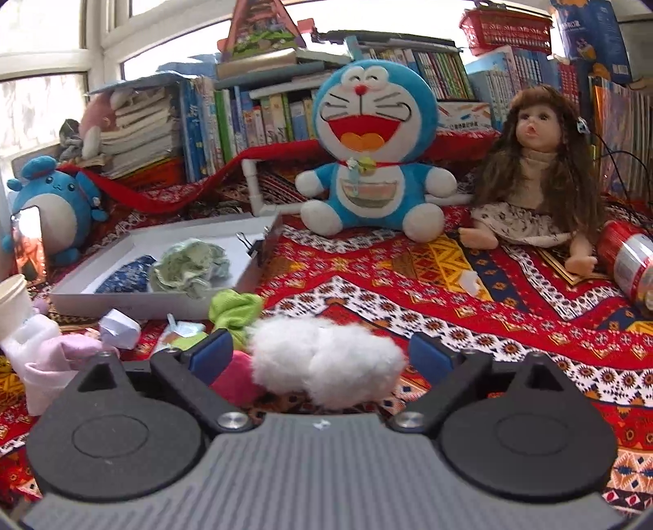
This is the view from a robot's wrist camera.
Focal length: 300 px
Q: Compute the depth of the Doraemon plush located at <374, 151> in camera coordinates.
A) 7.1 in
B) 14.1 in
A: B
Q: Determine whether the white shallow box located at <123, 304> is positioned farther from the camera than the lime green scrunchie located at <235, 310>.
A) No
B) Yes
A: B
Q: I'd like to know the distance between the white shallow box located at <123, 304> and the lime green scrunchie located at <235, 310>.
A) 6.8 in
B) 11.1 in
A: A
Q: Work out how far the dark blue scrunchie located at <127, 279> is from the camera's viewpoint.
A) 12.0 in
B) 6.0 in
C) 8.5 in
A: A
